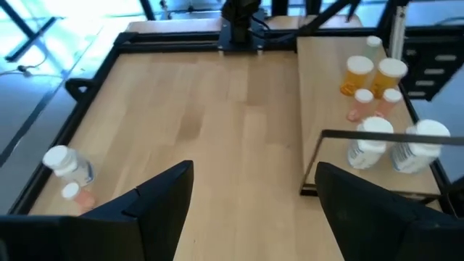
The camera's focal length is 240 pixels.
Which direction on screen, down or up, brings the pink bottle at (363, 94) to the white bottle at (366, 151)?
down
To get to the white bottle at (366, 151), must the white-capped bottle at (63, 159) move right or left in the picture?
right
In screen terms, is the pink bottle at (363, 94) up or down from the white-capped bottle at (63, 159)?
up
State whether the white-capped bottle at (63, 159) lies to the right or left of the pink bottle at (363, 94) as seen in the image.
left
